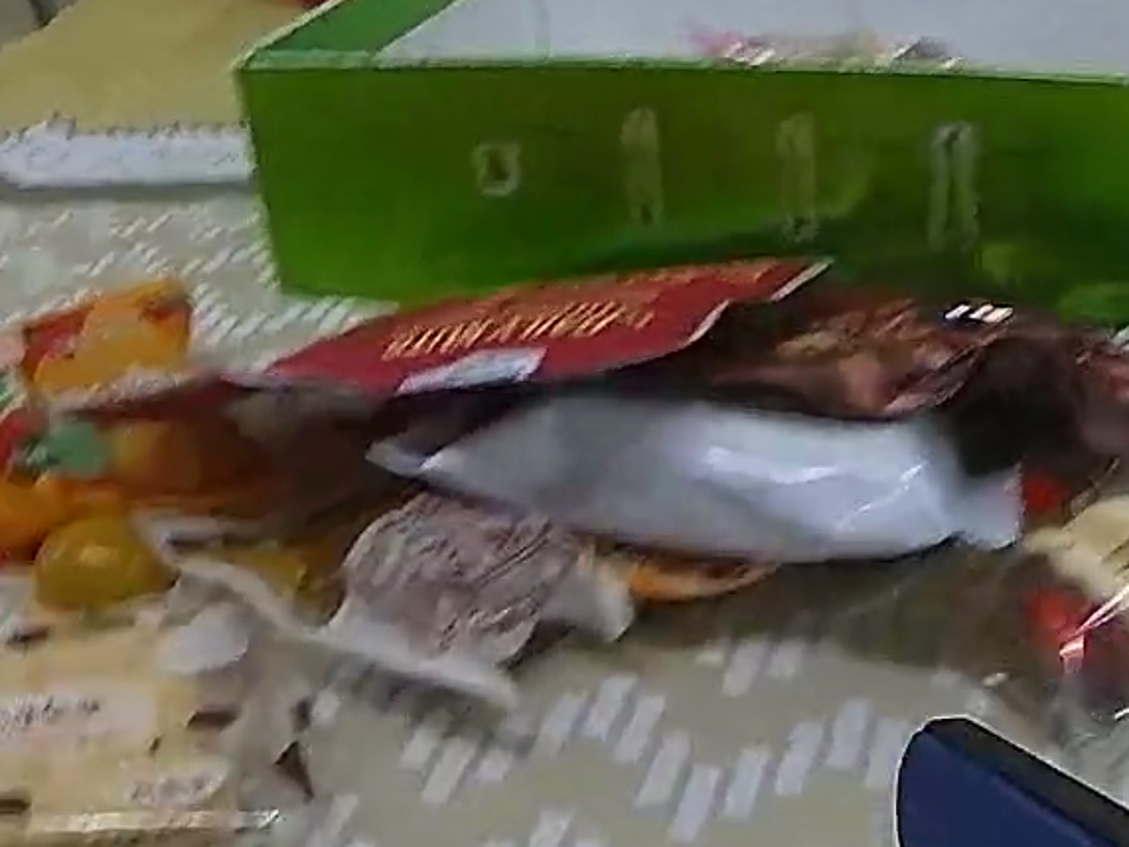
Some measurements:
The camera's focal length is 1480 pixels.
Between saying the cookie pack is on the photo's right and saying it is on the photo's left, which is the mistake, the second or the first?
a: the first b: the second
a: the first
With the gripper at the image centre, which of its sides is more likely to bump the cookie pack, right or left?
a: left b: right
a: left
